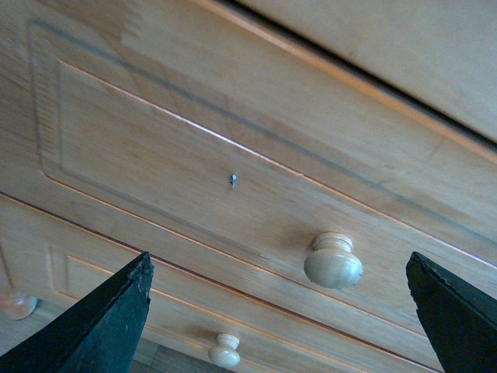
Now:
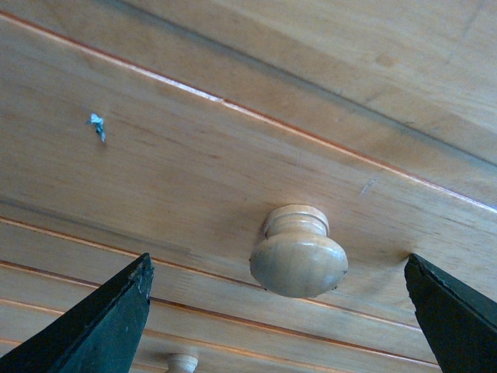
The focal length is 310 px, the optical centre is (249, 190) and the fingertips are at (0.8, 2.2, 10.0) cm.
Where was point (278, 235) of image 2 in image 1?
[324, 249]
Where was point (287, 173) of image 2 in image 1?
[332, 214]
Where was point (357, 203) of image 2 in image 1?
[371, 235]
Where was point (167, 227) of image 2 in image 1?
[251, 237]
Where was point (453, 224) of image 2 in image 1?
[432, 255]
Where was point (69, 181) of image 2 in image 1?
[202, 204]
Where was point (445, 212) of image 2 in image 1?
[426, 247]
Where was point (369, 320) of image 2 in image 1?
[376, 320]
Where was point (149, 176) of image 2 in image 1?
[250, 207]
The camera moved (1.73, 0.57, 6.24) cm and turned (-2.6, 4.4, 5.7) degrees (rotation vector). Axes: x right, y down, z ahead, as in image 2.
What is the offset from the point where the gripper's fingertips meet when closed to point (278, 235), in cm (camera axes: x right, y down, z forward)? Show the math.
Match in image 1: (324, 249)
Lens distortion: small
With the camera's turn undone = (324, 249) rotated by (2.6, -4.4, -5.7) degrees = (303, 227)
Disparity in x = 303 − 278 = 25 px
Pixels from centre = 303 − 249 = 54 px
Depth = (focal length × move right − pixels from centre × move ahead) ÷ disparity = (310 × 1.73 − 54 × 6.24) ÷ 25 = (536.3 − 336.96) ÷ 25 = 199.34 ÷ 25 = 8.0 cm
Right of the camera = (x − centre x) × depth ÷ focal length = (278 − 249) × 8.0 ÷ 310 = 0.7 cm
Down from the camera = (y − centre y) × depth ÷ focal length = (235 − 190) × 8.0 ÷ 310 = 1.2 cm
Offset = (right, down, depth) − fingertips = (0.7, 1.2, 8.0) − (0.8, 2.2, 10.0) = (-0.1, -1.0, -2.0) cm
Is that point where the fingertips would close? no
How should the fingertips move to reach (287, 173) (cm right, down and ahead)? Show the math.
Match in image 1: (332, 214)
Lens distortion: small
With the camera's turn undone = (332, 214) rotated by (2.6, -4.4, -5.7) degrees = (308, 193)
Disparity in x = 308 − 287 = 21 px
Pixels from centre = 308 − 249 = 59 px
Depth = (focal length × move right − pixels from centre × move ahead) ÷ disparity = (310 × 1.73 − 59 × 6.24) ÷ 21 = (536.3 − 368.16) ÷ 21 = 168.14 ÷ 21 = 8.0 cm
Right of the camera = (x − centre x) × depth ÷ focal length = (287 − 249) × 8.0 ÷ 310 = 1.0 cm
Down from the camera = (y − centre y) × depth ÷ focal length = (173 − 190) × 8.0 ÷ 310 = -0.4 cm
Offset = (right, down, depth) − fingertips = (1.0, -0.4, 8.0) − (0.8, 2.2, 10.0) = (0.2, -2.6, -2.0) cm
Is that point where the fingertips would close? no
